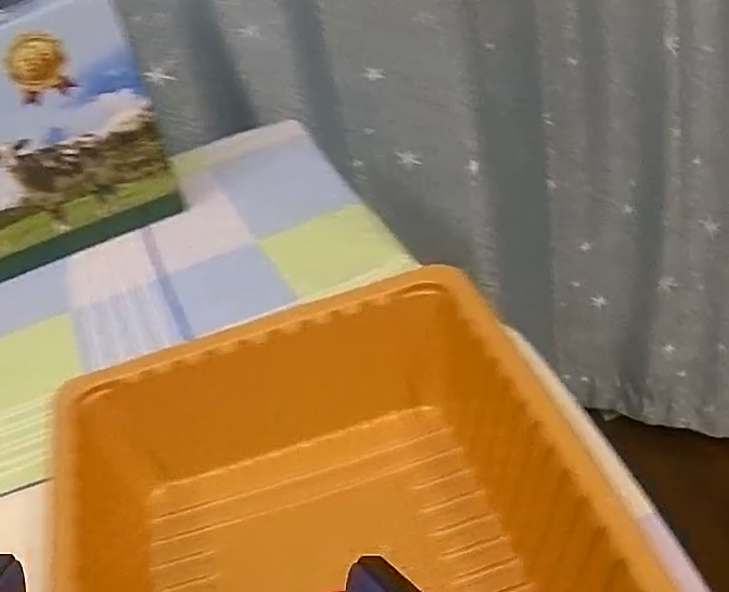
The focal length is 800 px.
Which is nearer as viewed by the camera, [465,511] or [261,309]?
[465,511]

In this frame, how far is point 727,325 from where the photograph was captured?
1.207m

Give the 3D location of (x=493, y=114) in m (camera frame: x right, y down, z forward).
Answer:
(0.167, -0.227, 0.999)

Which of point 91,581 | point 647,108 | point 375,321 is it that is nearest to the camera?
point 91,581

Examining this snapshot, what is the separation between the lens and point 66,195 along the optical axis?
62.5 cm

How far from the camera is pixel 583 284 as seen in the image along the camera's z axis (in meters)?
1.239

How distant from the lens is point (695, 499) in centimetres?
125.0

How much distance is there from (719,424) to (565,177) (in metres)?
0.527

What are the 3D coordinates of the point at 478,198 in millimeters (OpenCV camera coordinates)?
(145, -121, 1004)

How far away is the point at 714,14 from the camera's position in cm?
95.5

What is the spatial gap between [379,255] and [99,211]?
246mm

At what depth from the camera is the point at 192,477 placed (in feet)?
1.342

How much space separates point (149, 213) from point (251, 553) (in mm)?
373

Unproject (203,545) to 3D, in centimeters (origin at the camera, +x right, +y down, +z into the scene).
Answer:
(-7.5, 12.0, 37.2)

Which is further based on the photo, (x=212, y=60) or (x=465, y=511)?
(x=212, y=60)

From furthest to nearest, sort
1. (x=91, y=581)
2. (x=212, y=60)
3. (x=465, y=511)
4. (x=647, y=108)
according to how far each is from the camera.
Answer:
1. (x=647, y=108)
2. (x=212, y=60)
3. (x=465, y=511)
4. (x=91, y=581)

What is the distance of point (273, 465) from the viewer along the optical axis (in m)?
0.409

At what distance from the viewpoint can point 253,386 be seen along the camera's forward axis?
405mm

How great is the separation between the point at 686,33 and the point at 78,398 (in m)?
0.930

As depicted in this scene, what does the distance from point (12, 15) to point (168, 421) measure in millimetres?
372

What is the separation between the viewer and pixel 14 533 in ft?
1.301

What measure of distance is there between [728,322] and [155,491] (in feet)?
3.476

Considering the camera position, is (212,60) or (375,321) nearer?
(375,321)
